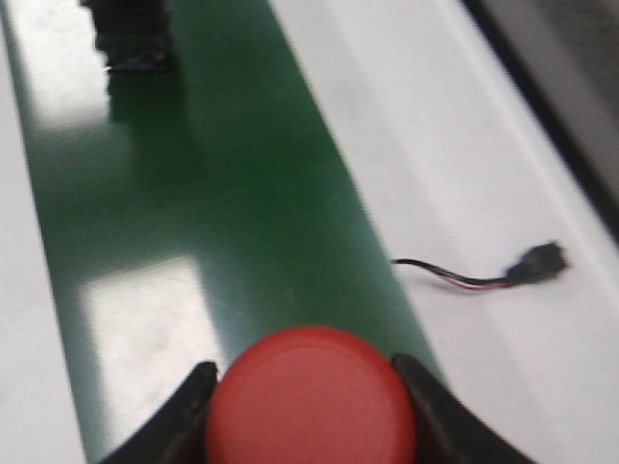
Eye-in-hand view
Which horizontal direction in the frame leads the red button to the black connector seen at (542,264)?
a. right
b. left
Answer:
a
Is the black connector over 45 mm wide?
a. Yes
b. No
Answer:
b
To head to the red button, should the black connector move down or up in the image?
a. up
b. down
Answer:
b
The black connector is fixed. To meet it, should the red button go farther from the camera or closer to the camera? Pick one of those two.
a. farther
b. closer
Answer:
a
